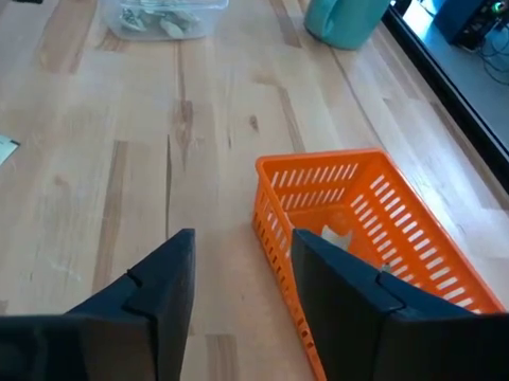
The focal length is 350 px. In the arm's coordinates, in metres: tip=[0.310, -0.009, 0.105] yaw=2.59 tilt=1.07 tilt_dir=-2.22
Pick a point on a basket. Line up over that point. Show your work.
Basket: at (341, 189)
Spot straight below the gripper: (199, 351)
Error right in the image ≈ 0.107 m
Error up in the image ≈ 0.123 m
Image right, in the arm's axes = (cos(yaw), sin(yaw)) = (cos(2.59), sin(2.59)) = (-0.852, 0.524)
Image up, in the arm's axes = (-sin(yaw), cos(yaw)) = (-0.524, -0.852)
Move = error right × image right + error up × image up = 0.107 × (-0.852, 0.524) + 0.123 × (-0.524, -0.852) = (-0.156, -0.049) m
Target = tip + move = (0.310, -0.009) + (-0.156, -0.049) = (0.154, -0.058) m
Distance to move = √((-0.156)² + (-0.049)²) = 0.164 m
Lined up already (within 0.02 m)? 0.164 ≥ 0.02, so no
